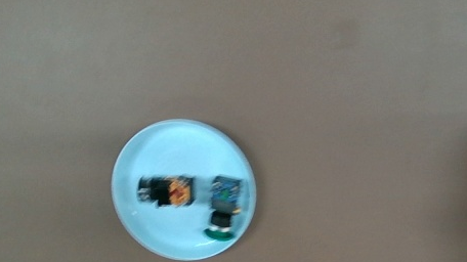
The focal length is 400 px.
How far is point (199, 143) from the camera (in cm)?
49.9
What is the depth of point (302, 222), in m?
0.52
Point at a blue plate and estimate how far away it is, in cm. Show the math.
Position in the image: (173, 147)
Endpoints: (112, 189), (255, 189)
Apparent size = 255 - 112 = 143 px
True size ~ 18.7 cm
Distance = focal length * true size / apparent size = 400 * 18.7 / 143 = 52.3 cm
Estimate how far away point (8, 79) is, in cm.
50.5
